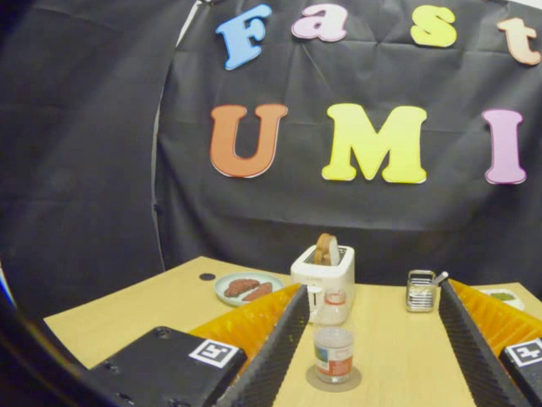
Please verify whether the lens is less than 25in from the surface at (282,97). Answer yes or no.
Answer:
No.
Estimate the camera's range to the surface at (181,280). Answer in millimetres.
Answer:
848mm.
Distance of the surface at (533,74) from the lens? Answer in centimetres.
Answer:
53.8cm.
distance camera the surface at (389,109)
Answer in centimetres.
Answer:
81.4cm.
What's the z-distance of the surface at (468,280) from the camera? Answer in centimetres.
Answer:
71.6cm.
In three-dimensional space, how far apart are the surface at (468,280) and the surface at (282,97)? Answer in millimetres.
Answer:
1021mm.
